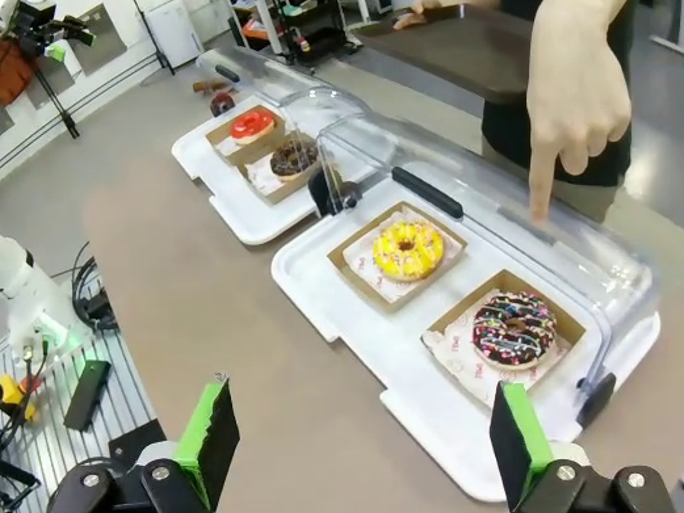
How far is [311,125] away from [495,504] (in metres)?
0.52

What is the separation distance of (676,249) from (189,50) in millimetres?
4085

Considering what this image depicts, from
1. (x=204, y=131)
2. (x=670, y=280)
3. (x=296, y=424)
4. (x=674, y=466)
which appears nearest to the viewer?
(x=674, y=466)

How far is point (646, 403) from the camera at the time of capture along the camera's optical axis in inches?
16.88

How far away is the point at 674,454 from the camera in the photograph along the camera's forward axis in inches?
15.08

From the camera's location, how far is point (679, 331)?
18.37 inches

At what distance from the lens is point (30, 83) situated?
3274 millimetres

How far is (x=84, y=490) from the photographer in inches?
3.20

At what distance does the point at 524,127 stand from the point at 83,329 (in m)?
0.98

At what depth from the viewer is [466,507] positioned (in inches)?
16.57

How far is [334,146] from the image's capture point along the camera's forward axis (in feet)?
1.93

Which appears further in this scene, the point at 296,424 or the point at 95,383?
the point at 95,383

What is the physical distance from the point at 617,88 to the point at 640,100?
2446 millimetres

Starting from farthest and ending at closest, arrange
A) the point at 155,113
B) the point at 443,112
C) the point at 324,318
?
the point at 155,113, the point at 443,112, the point at 324,318

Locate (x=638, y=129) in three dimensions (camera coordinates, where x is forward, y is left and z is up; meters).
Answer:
(1.996, -1.488, 0.638)

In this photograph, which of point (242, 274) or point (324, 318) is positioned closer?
point (324, 318)

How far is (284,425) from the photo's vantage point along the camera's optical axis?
53.3 cm

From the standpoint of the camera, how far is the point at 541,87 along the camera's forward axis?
31.0cm

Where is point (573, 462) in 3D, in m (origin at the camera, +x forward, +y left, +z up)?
(0.091, -0.052, -0.046)

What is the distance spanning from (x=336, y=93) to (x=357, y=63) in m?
2.58

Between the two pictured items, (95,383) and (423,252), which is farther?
(95,383)

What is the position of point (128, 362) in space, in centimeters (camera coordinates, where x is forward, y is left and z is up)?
(85.1, 41.9, -20.9)

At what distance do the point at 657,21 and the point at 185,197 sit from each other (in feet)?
11.87
